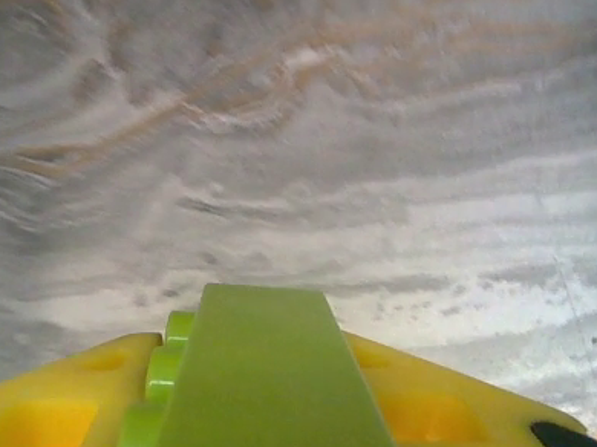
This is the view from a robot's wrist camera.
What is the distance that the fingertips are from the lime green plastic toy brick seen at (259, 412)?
3 cm away.
